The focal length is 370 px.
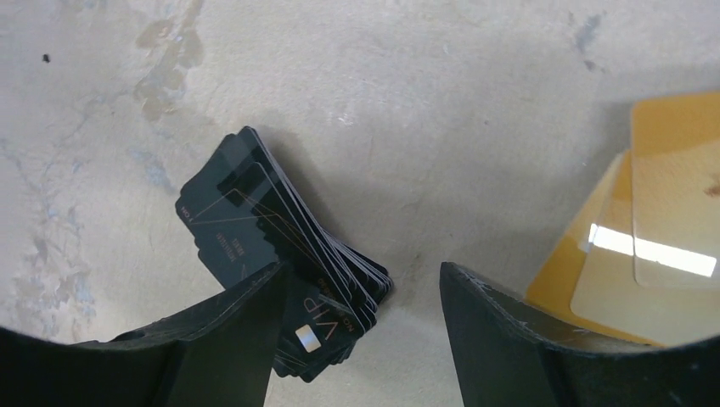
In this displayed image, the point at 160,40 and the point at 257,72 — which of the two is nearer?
the point at 257,72

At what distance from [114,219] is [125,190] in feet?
0.076

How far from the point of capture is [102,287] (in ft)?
0.812

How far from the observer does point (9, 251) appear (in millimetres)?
286

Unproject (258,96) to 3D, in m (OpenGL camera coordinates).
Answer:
(-0.052, 0.054, -0.175)

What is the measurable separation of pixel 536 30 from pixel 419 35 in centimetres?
4.2

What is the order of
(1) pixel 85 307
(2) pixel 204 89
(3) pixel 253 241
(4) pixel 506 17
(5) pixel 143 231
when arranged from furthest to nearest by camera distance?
(1) pixel 85 307, (5) pixel 143 231, (2) pixel 204 89, (3) pixel 253 241, (4) pixel 506 17

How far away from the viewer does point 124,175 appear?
0.221 m

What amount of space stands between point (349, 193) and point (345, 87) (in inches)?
1.80

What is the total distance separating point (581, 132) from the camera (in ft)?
0.417

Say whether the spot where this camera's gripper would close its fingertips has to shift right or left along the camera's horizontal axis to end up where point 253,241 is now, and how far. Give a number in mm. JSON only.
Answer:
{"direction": "left", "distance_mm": 48}

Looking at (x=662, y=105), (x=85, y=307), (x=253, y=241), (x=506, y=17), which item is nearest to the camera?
(x=662, y=105)

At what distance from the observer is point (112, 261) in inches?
9.40

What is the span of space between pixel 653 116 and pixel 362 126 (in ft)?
0.326

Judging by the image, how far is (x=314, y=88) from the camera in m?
0.164

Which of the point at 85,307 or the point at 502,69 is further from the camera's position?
the point at 85,307

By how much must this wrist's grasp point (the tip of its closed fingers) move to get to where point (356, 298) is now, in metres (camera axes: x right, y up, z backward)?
(-0.002, -0.010, -0.002)

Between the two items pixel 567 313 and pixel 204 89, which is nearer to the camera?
pixel 567 313

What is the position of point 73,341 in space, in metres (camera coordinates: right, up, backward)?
(-0.219, -0.099, -0.272)

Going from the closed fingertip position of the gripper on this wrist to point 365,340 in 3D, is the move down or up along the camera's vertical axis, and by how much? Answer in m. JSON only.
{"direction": "down", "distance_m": 0.036}

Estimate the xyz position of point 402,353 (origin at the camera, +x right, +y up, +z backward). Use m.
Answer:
(0.016, -0.066, -0.167)

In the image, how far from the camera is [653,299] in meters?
0.107

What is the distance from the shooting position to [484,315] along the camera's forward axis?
0.094m

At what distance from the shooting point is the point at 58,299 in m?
0.271

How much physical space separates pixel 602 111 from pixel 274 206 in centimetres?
12.6

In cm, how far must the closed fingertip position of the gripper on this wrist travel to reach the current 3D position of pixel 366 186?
3.8

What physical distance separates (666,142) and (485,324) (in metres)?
0.073
